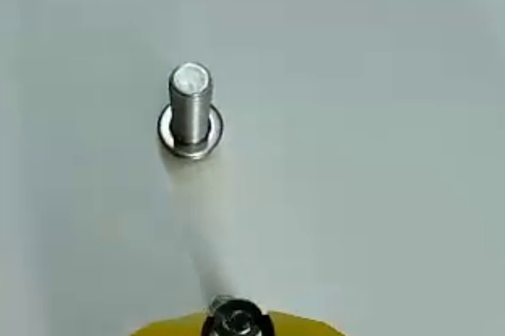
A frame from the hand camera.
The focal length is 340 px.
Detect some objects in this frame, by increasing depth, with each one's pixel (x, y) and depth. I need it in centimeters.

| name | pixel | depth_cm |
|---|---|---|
| silver metal bolt | [190, 127] | 16.9 |
| small metal washer | [203, 148] | 18.6 |

